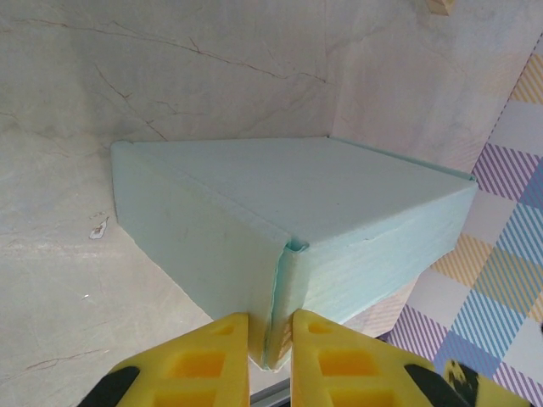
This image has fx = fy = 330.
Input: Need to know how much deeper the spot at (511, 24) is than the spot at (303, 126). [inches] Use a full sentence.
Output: Relative to the camera, the spot at (511, 24) is deeper than the spot at (303, 126) by 7.9 inches.
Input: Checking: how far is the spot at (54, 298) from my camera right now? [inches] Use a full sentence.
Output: The distance from the camera to the spot at (54, 298) is 5.8 inches.
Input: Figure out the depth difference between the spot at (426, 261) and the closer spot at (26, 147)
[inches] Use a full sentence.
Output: The camera's distance to the spot at (426, 261) is greater than its distance to the spot at (26, 147) by 1.6 inches.
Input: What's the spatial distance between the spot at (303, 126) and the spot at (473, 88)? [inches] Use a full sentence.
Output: A string stretched from the spot at (303, 126) to the spot at (473, 88) would measure 12.8 inches.
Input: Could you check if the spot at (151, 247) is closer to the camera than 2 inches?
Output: no
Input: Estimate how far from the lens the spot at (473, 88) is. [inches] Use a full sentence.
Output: Along the camera's viewing axis, the spot at (473, 88) is 16.5 inches out.
